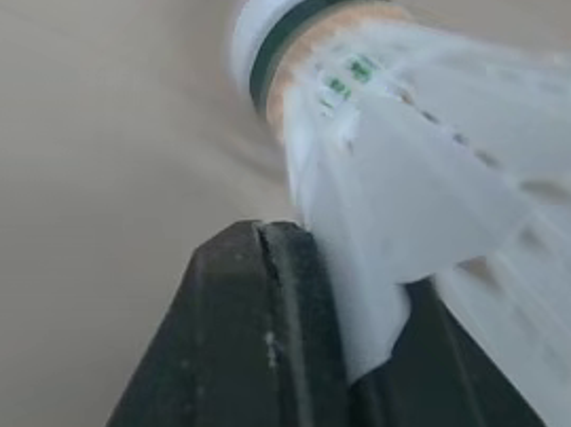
Question: So which is further, point (91, 182) or point (383, 275)?
Answer: Point (91, 182).

Question: How far is point (155, 189) from me, looking through this camera? No need to be exact.
Answer: 5 in.

Question: Could you work out the distance between point (155, 189) and point (383, 275)? No need to be exact.
Answer: 2 in.

Question: Need depth of point (166, 117) from the camera. No need to be exact.
Answer: 5 in.

